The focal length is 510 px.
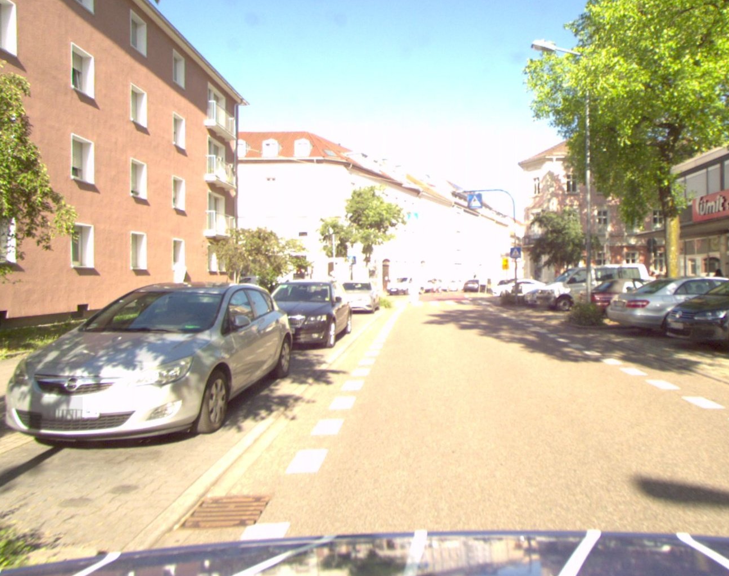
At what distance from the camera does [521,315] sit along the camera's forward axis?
2107 centimetres

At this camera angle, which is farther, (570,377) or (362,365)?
(362,365)

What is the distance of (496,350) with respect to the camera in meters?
10.8

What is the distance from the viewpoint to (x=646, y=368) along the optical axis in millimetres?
8757

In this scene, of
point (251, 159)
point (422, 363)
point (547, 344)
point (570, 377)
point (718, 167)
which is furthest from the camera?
point (251, 159)

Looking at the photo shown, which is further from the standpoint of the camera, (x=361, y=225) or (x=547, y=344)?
(x=361, y=225)

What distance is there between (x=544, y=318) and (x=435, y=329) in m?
6.06

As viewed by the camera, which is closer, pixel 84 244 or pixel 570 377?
pixel 570 377

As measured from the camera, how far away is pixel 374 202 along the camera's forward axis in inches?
1053

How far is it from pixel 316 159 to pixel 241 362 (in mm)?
41283

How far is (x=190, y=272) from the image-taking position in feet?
82.2

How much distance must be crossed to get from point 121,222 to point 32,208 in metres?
9.64

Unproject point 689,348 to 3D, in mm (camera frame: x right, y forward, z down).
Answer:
(7295, 10651, 1347)

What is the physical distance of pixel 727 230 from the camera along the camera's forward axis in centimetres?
2157

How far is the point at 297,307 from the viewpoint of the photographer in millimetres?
11222

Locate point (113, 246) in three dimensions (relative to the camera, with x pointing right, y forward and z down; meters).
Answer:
(-8.60, 19.10, -1.46)

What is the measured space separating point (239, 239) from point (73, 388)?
2119 centimetres

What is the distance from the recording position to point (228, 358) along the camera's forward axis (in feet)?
19.1

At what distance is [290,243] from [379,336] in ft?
56.2

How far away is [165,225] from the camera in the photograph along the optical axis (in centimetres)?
2276

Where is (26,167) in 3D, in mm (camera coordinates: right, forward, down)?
(-6117, 10179, -2223)

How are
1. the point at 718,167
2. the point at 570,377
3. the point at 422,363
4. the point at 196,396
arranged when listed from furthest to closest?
1. the point at 718,167
2. the point at 422,363
3. the point at 570,377
4. the point at 196,396

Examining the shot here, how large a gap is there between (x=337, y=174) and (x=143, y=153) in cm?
2677
